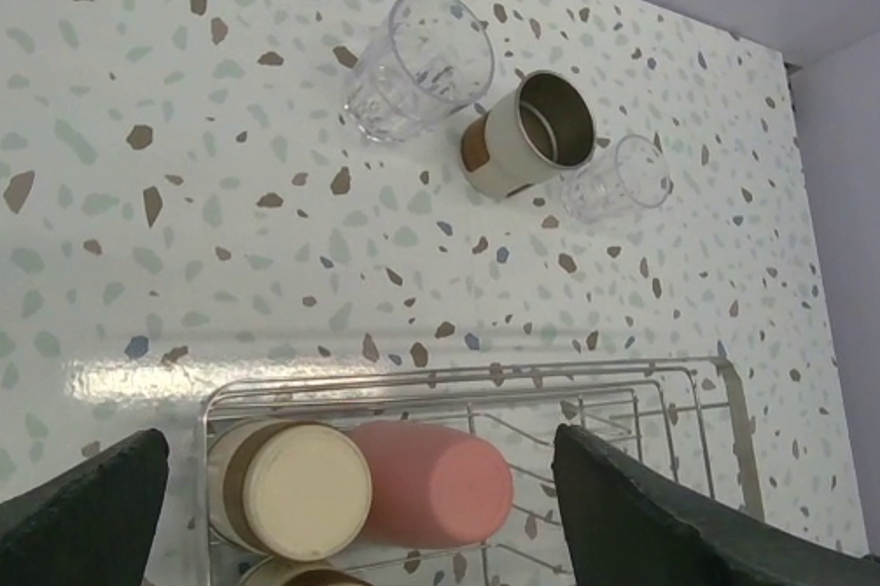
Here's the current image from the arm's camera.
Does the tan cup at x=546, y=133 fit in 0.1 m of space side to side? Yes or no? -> Yes
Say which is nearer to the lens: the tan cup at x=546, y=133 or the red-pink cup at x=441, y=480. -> Pretty sure it's the red-pink cup.
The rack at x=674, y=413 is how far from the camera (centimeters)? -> Looks like 62.8 cm.
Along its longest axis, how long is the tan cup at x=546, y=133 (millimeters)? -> Probably 102 mm.
